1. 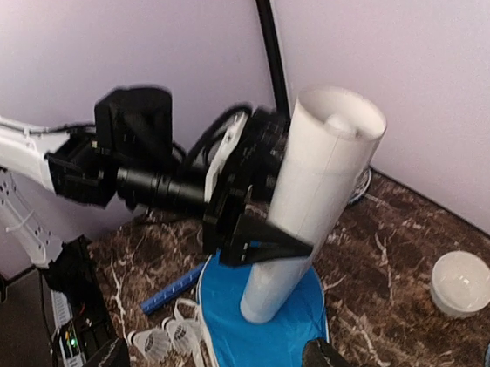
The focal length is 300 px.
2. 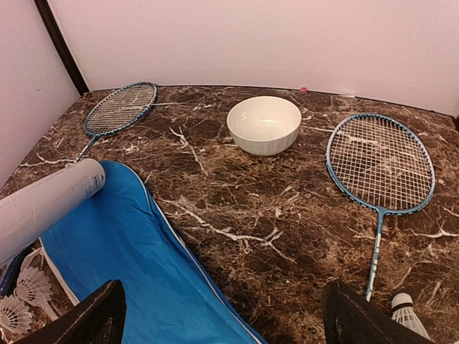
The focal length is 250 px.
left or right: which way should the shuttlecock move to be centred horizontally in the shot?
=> left
